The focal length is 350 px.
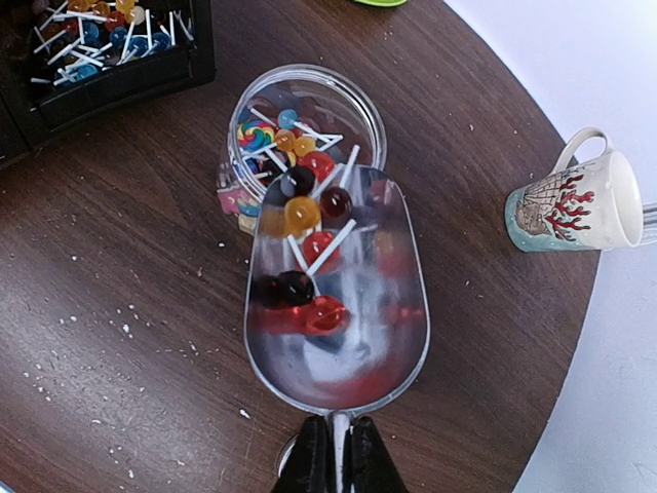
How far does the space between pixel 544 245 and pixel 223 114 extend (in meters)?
0.335

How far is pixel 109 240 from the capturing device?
207mm

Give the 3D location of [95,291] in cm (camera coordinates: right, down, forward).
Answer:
(-16.3, 3.2, 19.9)

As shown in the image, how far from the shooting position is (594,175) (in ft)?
0.810

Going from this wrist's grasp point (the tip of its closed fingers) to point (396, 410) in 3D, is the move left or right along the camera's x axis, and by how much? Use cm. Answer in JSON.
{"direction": "right", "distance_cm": 5.3}

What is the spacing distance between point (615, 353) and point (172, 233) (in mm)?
576

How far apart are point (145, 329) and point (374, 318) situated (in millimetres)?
178

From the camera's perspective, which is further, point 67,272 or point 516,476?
point 516,476

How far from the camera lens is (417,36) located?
1.134 ft

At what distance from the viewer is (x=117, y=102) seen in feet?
0.520

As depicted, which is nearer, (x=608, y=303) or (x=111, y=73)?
(x=111, y=73)

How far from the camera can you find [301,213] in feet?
0.428

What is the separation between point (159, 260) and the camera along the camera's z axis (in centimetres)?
22.0

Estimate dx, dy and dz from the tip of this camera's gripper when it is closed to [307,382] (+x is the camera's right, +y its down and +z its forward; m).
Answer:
(-0.009, -0.014, 0.004)

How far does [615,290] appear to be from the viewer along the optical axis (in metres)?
0.435

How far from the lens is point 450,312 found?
31.2 centimetres

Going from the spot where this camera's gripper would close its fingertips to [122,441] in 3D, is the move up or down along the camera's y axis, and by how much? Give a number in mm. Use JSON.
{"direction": "down", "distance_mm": 87}

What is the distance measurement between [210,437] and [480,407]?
0.266 metres

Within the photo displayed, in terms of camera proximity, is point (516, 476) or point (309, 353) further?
point (516, 476)

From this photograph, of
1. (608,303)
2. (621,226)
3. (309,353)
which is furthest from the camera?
(608,303)

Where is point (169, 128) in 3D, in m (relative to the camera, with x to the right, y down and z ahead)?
(-0.123, -0.086, 0.232)

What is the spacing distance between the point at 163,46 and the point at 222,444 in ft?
0.913

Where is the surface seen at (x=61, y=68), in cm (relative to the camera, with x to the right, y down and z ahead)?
(-16.5, -10.6, 14.6)

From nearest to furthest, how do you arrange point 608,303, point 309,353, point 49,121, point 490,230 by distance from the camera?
point 309,353 < point 49,121 < point 490,230 < point 608,303

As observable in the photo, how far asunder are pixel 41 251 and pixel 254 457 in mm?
218

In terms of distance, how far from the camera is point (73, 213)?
0.198 m

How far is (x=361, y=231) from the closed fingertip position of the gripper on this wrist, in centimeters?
6.9
